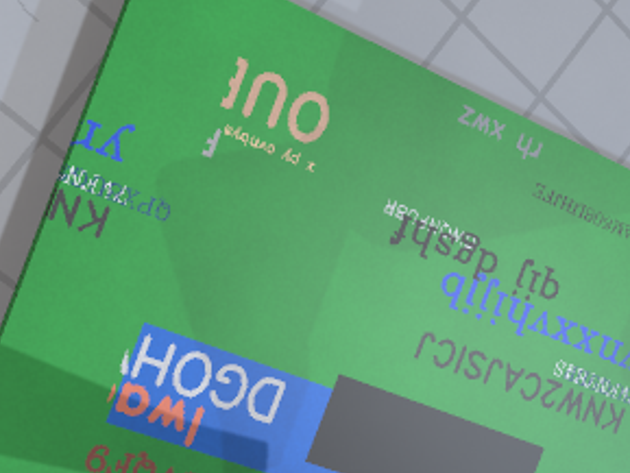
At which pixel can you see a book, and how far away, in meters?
(328, 437), 0.209 meters

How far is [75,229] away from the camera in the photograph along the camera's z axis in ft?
0.63

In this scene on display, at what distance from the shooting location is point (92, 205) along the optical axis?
7.56 inches

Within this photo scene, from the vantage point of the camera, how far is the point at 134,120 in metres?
0.19

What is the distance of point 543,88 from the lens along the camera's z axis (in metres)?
0.23
